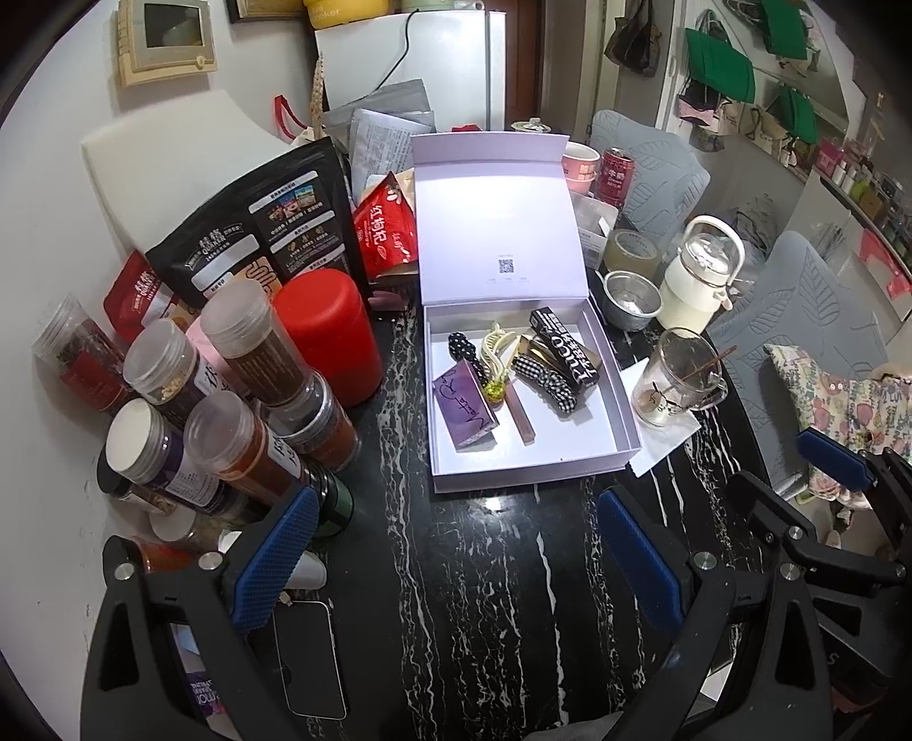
Q: Which half of the picture would contain the phone seen at column 308, row 662, right or left, after a flip that keeps the left and right edges where they are? Answer in JSON.
A: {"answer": "left"}
Q: Which object has less sideways clearance from the picture's right border, the phone seen at column 308, row 662 or the polka-dot clip seen at column 462, row 345? Answer in JSON.
A: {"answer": "the polka-dot clip"}
